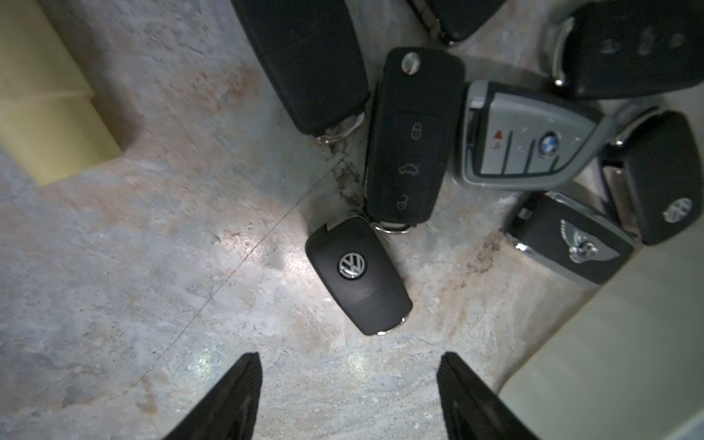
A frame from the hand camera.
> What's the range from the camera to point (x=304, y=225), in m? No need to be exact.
roughly 0.12 metres
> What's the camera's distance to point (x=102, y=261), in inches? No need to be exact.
roughly 5 inches
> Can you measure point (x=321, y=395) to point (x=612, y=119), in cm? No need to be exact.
roughly 21 centimetres
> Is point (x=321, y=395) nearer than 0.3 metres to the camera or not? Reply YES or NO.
YES
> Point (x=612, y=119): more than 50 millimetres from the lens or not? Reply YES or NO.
YES
